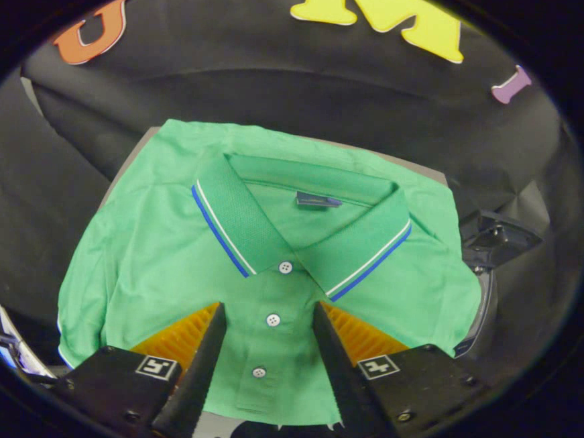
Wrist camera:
Which of the surface at 395,281 and the surface at 321,76 is at the greater distance from the camera?
Answer:
The surface at 321,76.
Which is closer: the surface at 121,101, the small dark neck label seen at 318,200?
Answer:
The small dark neck label seen at 318,200.
Guess how far the folded green polo seen at 159,249 is from the lens.
Answer:
128 mm.
What's the camera depth reading for the surface at 371,155?
Answer:
182 mm.
Okay, the surface at 145,143 versus the surface at 206,266: which one's closer to the camera?
Answer:
The surface at 206,266.
How far into the scene is the surface at 452,231, counting from the camera?
Answer:
159 mm.
what's the real distance the surface at 371,155 to the small dark neck label seen at 318,200
Answer:
84 mm.
